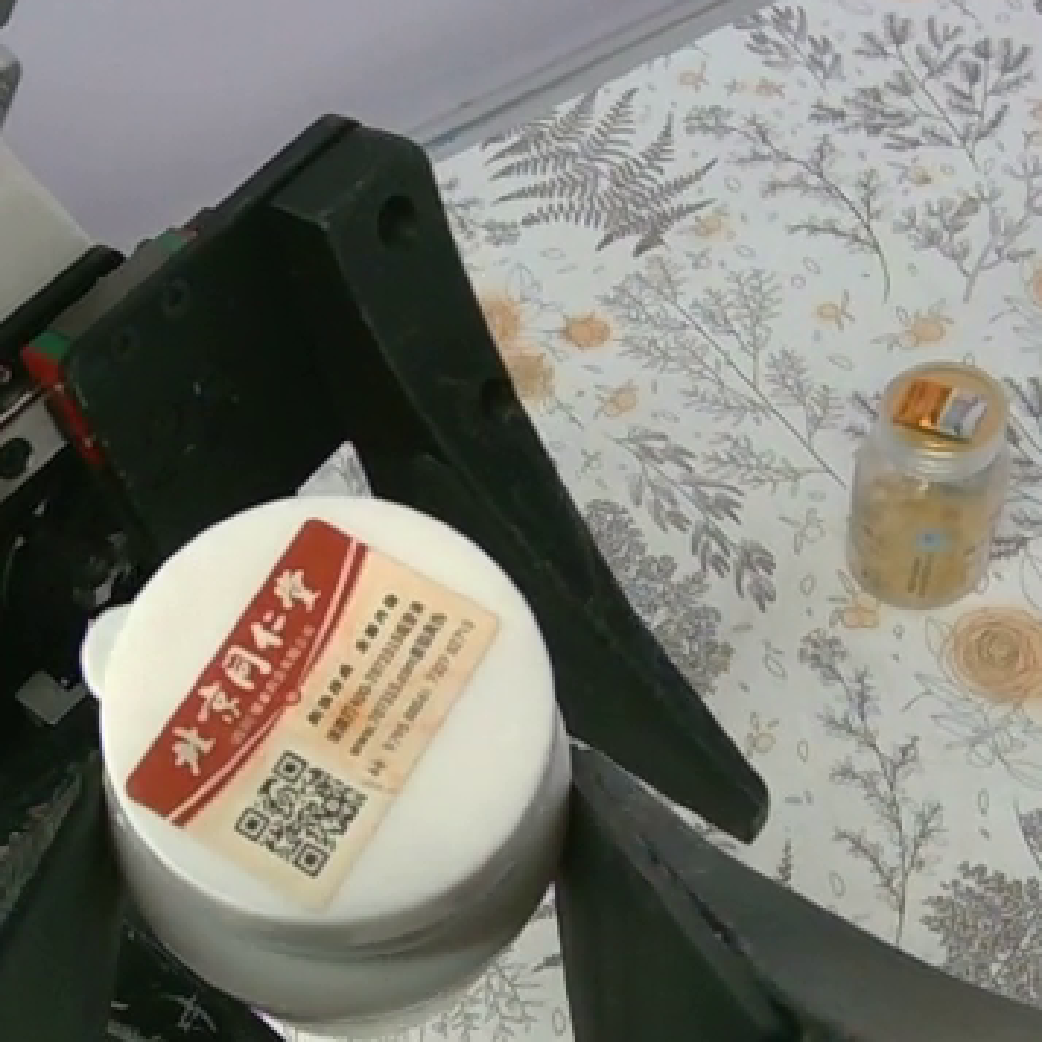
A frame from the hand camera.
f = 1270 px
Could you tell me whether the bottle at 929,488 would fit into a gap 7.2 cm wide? Yes.
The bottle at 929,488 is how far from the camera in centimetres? 42.1
